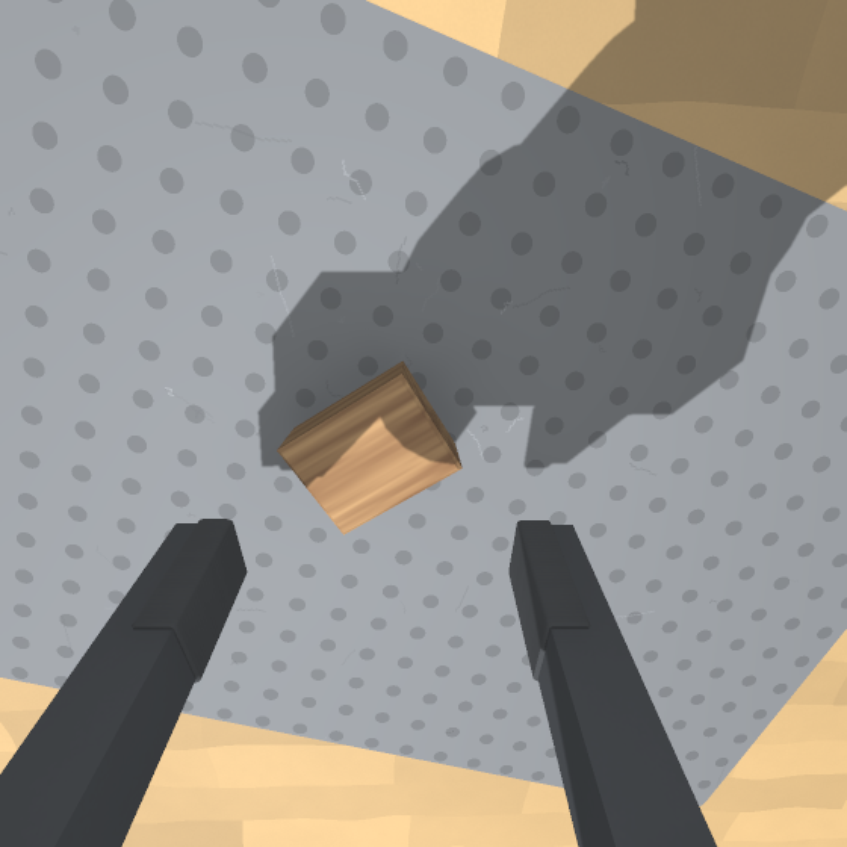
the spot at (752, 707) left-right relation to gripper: right
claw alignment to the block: 0.2cm left, 2.0cm up
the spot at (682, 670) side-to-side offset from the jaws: 12.2cm right
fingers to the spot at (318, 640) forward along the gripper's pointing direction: 2.0cm
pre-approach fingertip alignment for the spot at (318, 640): 2.9cm left, 7.2cm down
